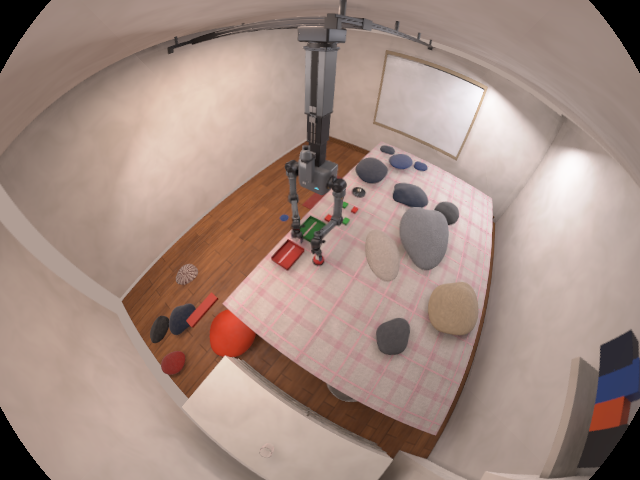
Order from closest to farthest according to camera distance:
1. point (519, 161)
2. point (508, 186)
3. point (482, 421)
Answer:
point (482, 421) → point (519, 161) → point (508, 186)

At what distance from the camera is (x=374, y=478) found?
0.92 m

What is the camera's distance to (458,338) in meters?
1.56

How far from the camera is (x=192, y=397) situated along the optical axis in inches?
49.04

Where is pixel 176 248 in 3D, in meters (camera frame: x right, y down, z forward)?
(-2.100, 0.124, 2.703)

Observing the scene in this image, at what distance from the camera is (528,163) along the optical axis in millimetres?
2182

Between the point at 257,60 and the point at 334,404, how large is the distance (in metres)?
4.39

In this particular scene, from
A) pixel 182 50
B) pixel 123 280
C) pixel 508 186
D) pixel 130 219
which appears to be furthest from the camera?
pixel 508 186

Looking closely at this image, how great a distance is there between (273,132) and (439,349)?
156.12 inches

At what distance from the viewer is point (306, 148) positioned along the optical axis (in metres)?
1.48

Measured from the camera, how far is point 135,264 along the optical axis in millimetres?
2266

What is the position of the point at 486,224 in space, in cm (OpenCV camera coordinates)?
(230.8, -21.5, 239.4)

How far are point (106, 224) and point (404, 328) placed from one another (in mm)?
3326

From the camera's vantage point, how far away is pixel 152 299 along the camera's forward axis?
222.4 cm

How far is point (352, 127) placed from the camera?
3890 millimetres

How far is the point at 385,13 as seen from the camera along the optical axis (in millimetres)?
754

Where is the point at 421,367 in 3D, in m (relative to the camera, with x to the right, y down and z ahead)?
(0.831, 1.044, 1.434)

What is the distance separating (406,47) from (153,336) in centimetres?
530.7

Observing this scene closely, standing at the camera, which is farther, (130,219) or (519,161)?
(519,161)

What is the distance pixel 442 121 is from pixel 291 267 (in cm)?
321.2

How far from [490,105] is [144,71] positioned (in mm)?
4415

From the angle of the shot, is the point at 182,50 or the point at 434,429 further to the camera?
the point at 182,50

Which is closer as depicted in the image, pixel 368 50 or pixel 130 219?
pixel 130 219
